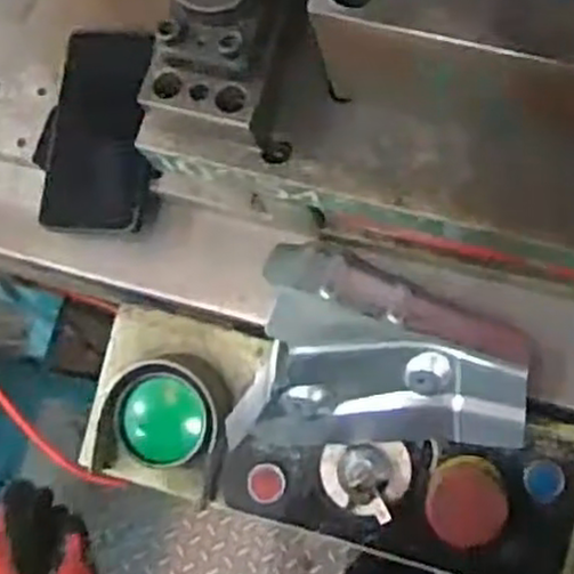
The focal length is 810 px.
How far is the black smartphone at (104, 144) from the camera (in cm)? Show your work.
Edges: (110, 31), (92, 232)
Real span parallel to the image plane: about 15.8 cm
Span in pixels = sqrt((110 - 92)^2 + (232 - 31)^2) = 202 px
Distance from the camera = focal length * real span / span in pixels = 810 * 15.8 / 202 = 63.4 cm
